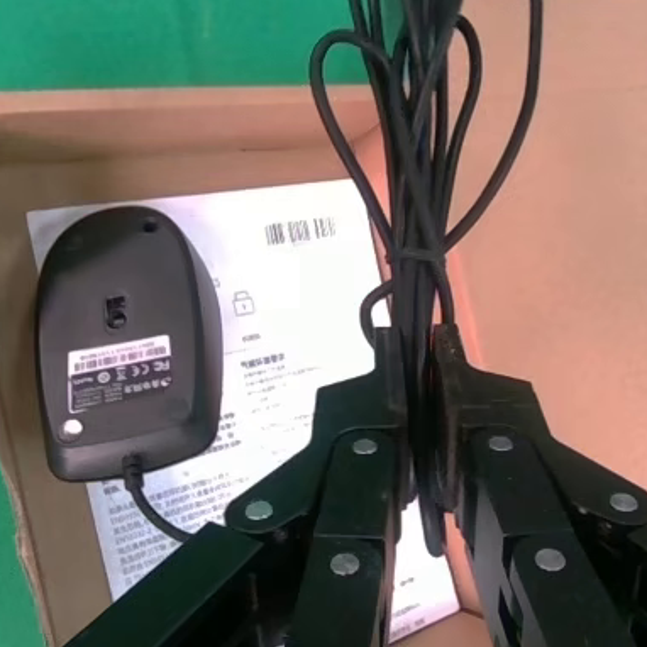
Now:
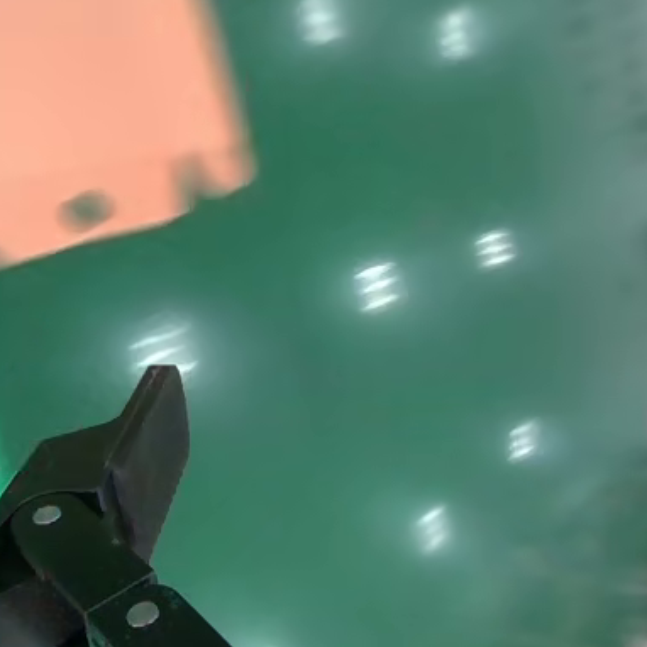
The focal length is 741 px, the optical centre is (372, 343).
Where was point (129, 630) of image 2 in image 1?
on the gripper
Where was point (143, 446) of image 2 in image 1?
on the gripper
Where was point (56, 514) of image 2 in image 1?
on the gripper
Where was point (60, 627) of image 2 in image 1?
on the gripper
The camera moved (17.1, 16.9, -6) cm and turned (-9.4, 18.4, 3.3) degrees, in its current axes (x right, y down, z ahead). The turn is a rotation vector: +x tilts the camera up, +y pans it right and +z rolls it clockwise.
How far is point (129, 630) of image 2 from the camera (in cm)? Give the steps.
In image 1: it moves with the camera, so can't triangulate
Depth ≈ 7.9 cm
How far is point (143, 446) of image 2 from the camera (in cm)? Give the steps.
In image 1: it moves with the camera, so can't triangulate
Depth ≈ 12.2 cm
